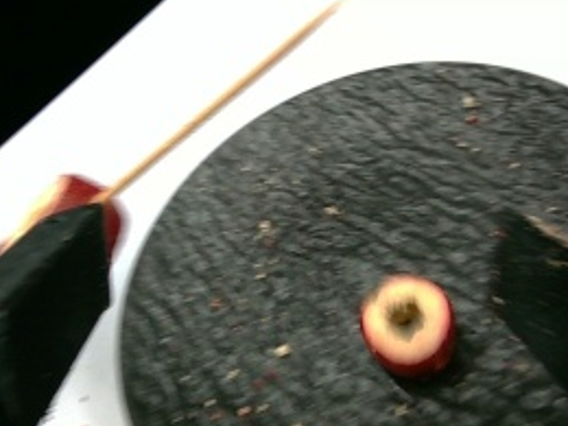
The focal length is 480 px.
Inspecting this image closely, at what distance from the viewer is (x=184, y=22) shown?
46.1cm

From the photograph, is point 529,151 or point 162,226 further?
point 162,226

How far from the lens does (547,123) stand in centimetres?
18.1

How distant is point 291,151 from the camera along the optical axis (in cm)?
24.2

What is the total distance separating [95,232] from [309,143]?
165mm

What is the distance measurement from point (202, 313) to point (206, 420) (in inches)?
1.83

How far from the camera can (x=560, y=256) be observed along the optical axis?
0.258ft

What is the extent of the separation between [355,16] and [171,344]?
25.0 centimetres

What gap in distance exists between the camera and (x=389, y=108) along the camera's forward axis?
228 mm

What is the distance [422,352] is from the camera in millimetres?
144

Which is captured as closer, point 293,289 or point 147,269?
point 293,289

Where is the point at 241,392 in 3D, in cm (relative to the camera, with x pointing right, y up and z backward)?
(-1.6, -6.6, -17.7)

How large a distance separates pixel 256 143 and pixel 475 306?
136 millimetres

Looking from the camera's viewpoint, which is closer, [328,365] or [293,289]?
[328,365]

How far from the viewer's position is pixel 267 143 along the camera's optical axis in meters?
0.248

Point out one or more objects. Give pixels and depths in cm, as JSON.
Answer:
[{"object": "skewer", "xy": [226, 97], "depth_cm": 33.6}]

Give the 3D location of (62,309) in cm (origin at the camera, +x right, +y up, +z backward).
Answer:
(-3.5, -1.5, -7.4)

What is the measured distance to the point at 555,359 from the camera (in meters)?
0.081
